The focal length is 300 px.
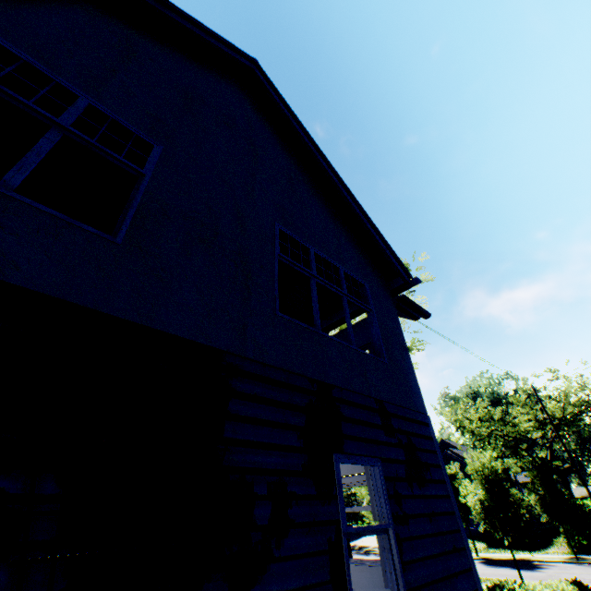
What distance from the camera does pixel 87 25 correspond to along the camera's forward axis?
14.7ft

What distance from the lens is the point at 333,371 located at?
15.0 feet

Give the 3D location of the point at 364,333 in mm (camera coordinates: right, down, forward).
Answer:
(2170, 1209, 9320)

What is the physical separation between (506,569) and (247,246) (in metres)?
28.9

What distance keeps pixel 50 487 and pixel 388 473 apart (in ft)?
13.3

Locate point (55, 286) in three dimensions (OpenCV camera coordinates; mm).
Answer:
(-2031, -74, 2504)

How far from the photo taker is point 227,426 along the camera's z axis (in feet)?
9.73

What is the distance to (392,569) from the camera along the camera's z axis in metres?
3.60

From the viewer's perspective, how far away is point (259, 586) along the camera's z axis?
2.48 metres

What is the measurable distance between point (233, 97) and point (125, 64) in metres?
2.78

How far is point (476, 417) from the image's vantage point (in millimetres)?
30891

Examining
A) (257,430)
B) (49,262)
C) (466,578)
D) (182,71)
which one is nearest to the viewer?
(49,262)

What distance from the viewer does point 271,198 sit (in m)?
5.88

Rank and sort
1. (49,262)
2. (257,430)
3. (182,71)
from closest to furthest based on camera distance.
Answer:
(49,262) < (257,430) < (182,71)

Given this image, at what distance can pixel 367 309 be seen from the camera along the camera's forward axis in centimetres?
655

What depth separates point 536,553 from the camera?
2531cm

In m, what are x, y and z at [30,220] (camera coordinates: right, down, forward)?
(-2.35, -0.67, 2.62)

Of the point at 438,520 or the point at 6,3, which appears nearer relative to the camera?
the point at 6,3

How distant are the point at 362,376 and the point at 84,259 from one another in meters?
4.26

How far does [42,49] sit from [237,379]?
470cm

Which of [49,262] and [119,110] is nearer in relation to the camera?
[49,262]

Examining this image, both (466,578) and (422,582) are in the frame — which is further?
(466,578)

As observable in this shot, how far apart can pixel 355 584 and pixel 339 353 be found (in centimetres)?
595
